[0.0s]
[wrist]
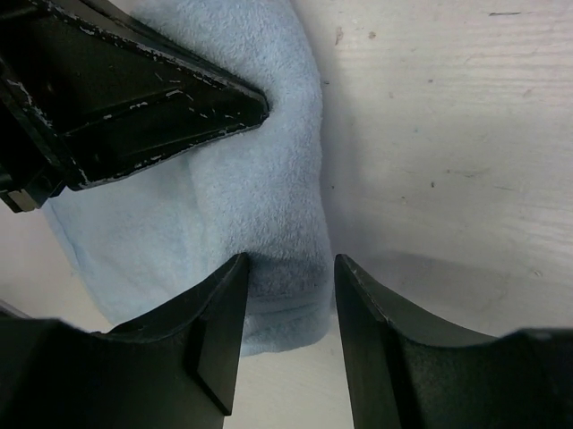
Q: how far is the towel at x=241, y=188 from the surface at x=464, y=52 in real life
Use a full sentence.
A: Measured point to point, the surface at x=464, y=52 and the towel at x=241, y=188 are 10.3 centimeters apart.
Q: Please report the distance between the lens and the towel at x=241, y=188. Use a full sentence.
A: The image puts the towel at x=241, y=188 at a depth of 15.1 centimeters.
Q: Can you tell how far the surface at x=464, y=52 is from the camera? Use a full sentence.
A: Measured from the camera, the surface at x=464, y=52 is 13.3 centimeters away.
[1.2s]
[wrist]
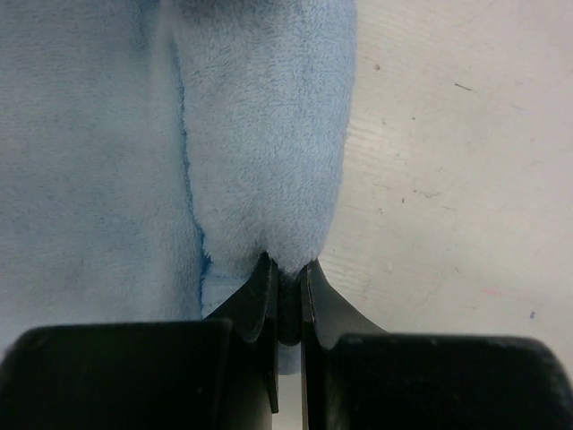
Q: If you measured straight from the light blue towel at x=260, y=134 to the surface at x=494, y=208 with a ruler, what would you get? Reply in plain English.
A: Straight-line distance, the light blue towel at x=260, y=134 to the surface at x=494, y=208: 14.0 centimeters.
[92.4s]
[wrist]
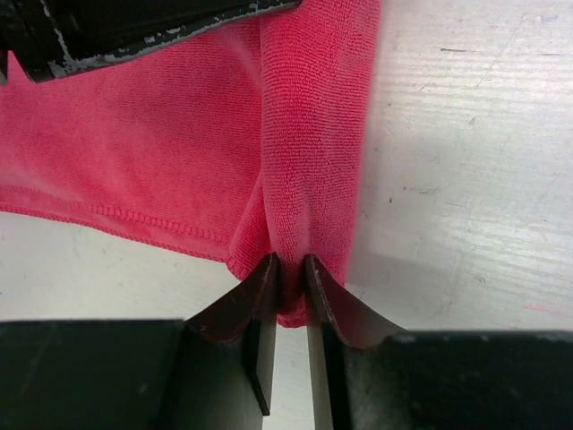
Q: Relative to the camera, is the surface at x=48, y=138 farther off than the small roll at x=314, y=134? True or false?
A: True
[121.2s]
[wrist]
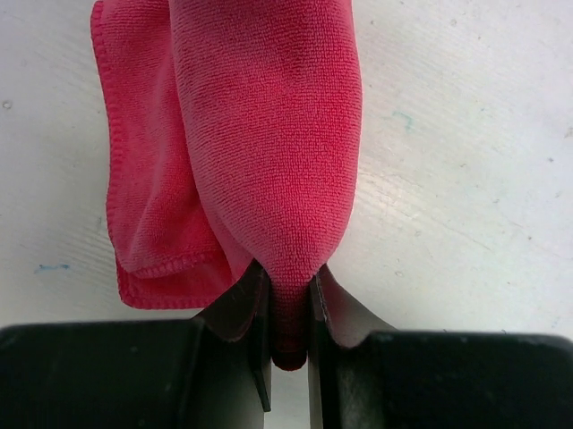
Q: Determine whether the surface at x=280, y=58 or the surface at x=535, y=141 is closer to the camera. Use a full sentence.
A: Of the surface at x=280, y=58 and the surface at x=535, y=141, the one in front from the camera's view is the surface at x=280, y=58.
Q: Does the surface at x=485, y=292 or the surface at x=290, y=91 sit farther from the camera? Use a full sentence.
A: Out of the surface at x=485, y=292 and the surface at x=290, y=91, the one further from the camera is the surface at x=485, y=292.
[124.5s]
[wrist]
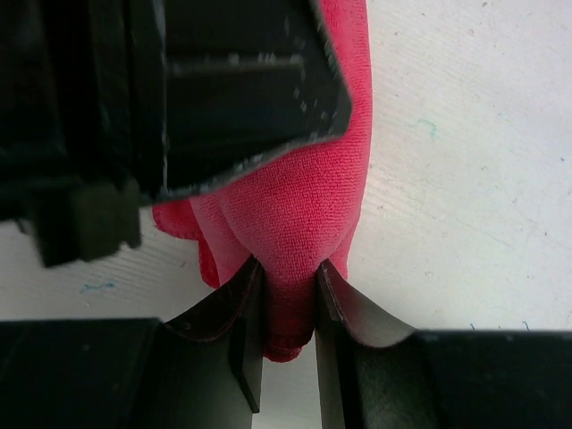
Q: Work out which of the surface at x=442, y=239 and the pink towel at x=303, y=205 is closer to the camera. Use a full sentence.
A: Comparing how far the surface at x=442, y=239 and the pink towel at x=303, y=205 are from the camera, the nearer is the pink towel at x=303, y=205.
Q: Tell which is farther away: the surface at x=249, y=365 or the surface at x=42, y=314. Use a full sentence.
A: Of the surface at x=249, y=365 and the surface at x=42, y=314, the one sitting further away is the surface at x=42, y=314.
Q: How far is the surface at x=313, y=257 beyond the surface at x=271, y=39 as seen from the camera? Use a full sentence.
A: How much farther the surface at x=313, y=257 is than the surface at x=271, y=39 from the camera: 4.9 centimeters.
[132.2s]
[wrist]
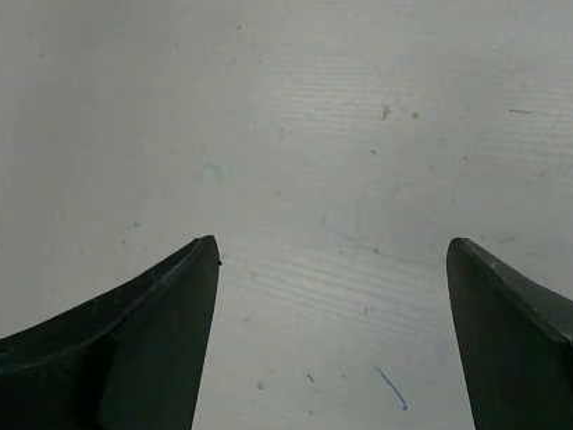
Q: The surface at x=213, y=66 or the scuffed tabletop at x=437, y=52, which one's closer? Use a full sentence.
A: Of the scuffed tabletop at x=437, y=52 and the surface at x=213, y=66, the camera is closer to the scuffed tabletop at x=437, y=52.
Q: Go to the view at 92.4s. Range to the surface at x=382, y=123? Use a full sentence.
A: From the lens, the surface at x=382, y=123 is about 15.6 centimeters away.
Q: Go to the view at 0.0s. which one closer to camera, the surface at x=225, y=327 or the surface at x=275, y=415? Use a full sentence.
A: Between the surface at x=225, y=327 and the surface at x=275, y=415, the one more in the foreground is the surface at x=225, y=327.
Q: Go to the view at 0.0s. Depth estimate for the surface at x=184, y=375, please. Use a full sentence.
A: The estimated depth of the surface at x=184, y=375 from the camera is 6.6 centimeters.
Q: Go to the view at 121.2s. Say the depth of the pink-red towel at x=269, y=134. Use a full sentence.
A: The range from the camera to the pink-red towel at x=269, y=134 is 12.3 centimeters.
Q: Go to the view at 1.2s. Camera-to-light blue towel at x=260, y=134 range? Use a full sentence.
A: The range from the camera to the light blue towel at x=260, y=134 is 14.5 centimeters.
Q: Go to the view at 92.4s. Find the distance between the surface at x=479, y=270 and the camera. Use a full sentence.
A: The image puts the surface at x=479, y=270 at a depth of 15.7 centimeters.
